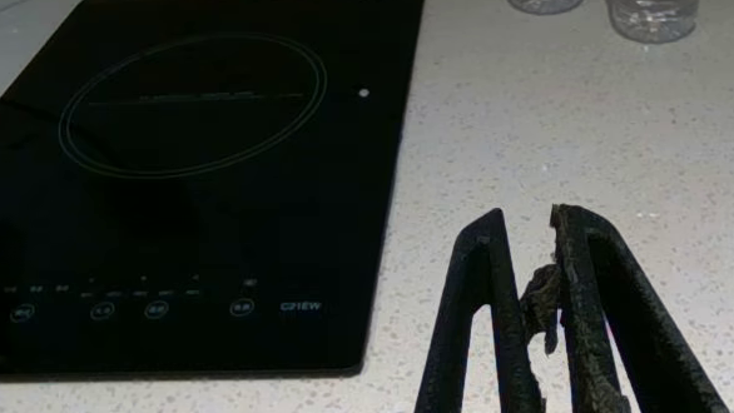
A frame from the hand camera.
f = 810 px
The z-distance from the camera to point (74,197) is 54 cm.
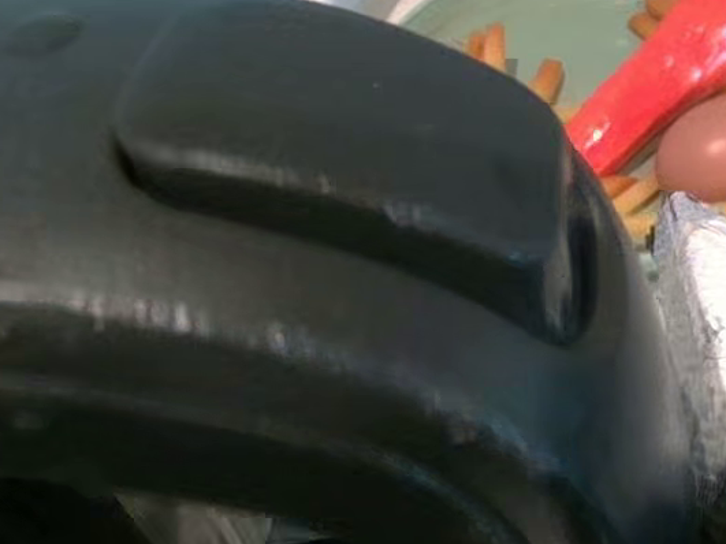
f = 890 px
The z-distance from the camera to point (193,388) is 6 cm.
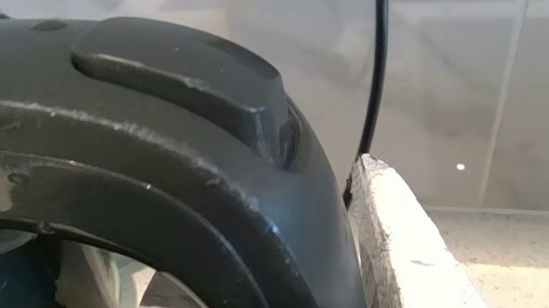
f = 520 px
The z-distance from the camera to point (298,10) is 35 cm.
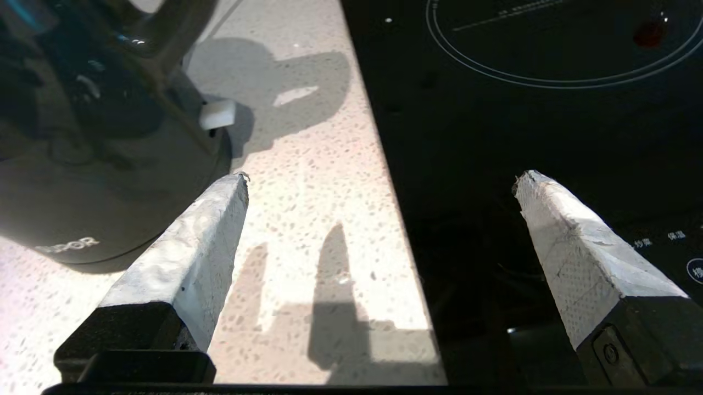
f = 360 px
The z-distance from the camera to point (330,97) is 26 cm.
